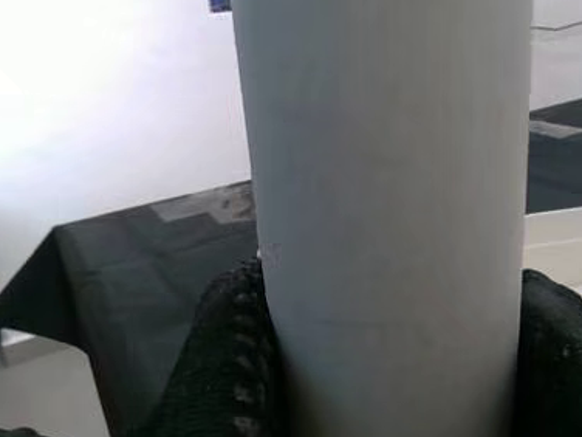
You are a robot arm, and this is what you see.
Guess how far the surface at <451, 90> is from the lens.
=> In camera coordinates, the surface at <451, 90> has a depth of 6.2 centimeters.
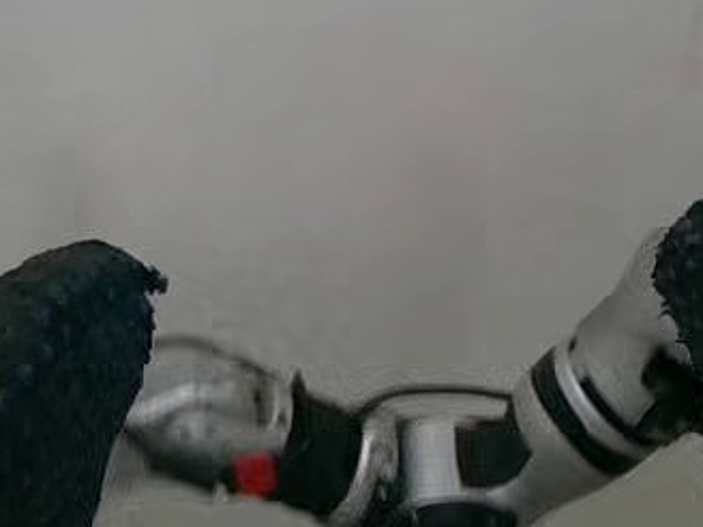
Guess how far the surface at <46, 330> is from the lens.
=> In camera coordinates, the surface at <46, 330> has a depth of 7.7 centimeters.
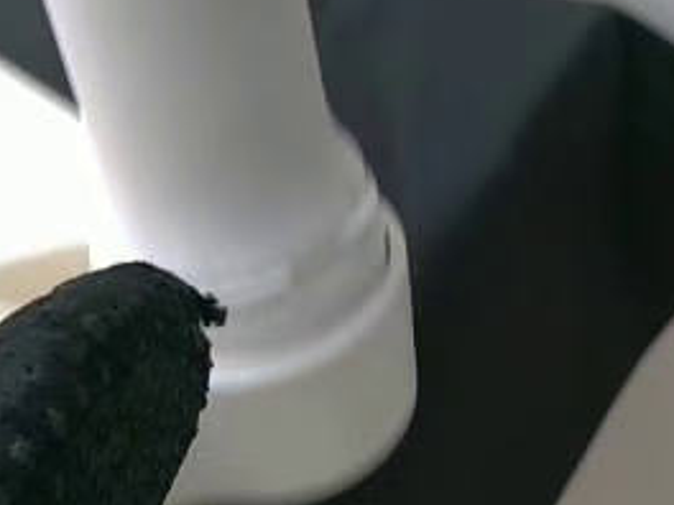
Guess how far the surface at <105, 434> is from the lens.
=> In camera coordinates, the surface at <105, 434> has a depth of 8.0 centimeters.
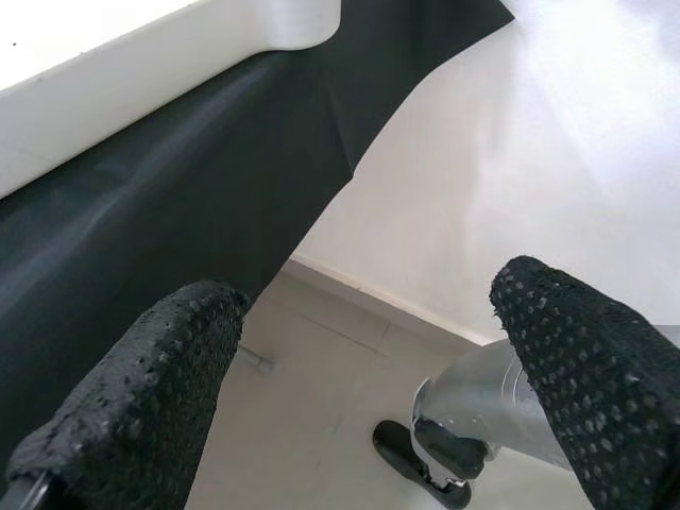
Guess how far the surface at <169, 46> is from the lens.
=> In camera coordinates, the surface at <169, 46> has a depth of 17.7 centimeters.
